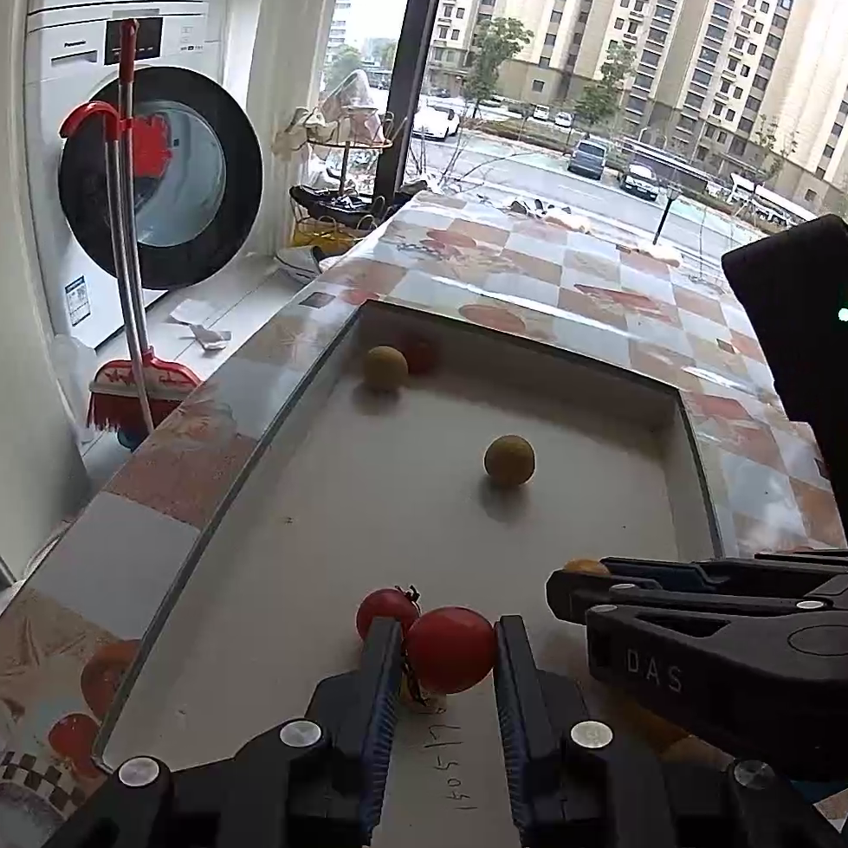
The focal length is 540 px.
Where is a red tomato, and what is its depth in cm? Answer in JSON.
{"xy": [449, 647], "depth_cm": 11.3}
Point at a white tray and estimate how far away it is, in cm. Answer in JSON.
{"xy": [363, 491], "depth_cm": 24.9}
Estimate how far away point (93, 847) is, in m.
0.05
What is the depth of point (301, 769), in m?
0.07
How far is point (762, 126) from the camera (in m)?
2.37
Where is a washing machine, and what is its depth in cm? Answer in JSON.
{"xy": [199, 174], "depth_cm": 80.3}
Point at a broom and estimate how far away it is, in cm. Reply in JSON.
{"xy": [137, 393], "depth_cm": 77.9}
